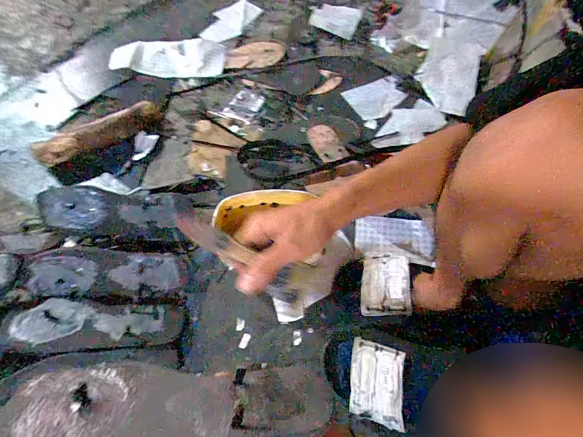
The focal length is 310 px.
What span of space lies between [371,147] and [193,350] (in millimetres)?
546

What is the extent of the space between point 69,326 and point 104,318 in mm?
48

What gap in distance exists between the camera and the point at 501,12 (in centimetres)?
89.5

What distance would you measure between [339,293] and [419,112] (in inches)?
19.53

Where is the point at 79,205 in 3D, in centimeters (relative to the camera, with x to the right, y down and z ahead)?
(-38.3, -2.3, 55.2)

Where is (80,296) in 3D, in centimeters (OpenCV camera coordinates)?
(-36.1, 13.3, 52.4)

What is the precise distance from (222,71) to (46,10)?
0.561 metres

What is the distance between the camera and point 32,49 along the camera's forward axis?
80.2cm

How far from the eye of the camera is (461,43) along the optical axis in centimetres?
83.6

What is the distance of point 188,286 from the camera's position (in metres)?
0.559

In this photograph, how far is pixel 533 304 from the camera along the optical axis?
384 mm

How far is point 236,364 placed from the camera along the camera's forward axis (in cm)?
50.6

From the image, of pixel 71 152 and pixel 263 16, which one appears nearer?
pixel 71 152

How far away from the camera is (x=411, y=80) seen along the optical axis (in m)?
0.772

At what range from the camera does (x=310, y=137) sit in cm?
69.8

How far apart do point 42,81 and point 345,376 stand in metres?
0.955

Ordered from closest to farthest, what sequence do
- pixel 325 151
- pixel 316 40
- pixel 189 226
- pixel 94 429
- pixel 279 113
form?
pixel 94 429
pixel 189 226
pixel 325 151
pixel 279 113
pixel 316 40

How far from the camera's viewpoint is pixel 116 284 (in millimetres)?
534

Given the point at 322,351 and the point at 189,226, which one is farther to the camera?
the point at 189,226

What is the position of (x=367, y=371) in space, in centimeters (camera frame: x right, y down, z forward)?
(11.5, 23.3, 46.4)

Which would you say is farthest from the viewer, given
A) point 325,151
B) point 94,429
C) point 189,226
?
point 325,151

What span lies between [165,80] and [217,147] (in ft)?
0.877

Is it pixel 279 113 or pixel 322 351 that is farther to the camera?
pixel 279 113
